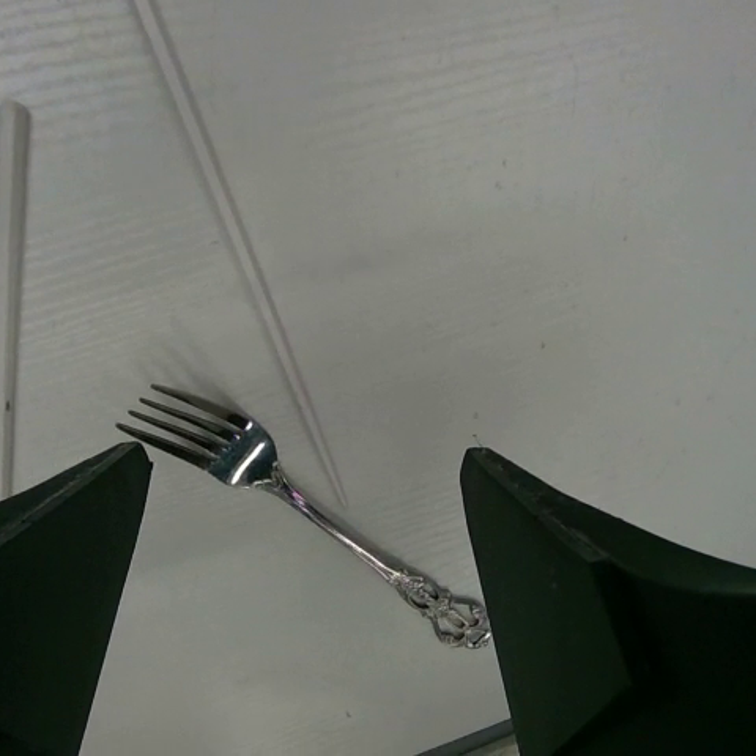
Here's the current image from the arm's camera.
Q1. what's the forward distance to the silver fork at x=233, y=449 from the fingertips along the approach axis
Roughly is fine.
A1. 5cm.

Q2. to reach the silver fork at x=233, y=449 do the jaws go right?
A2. No.

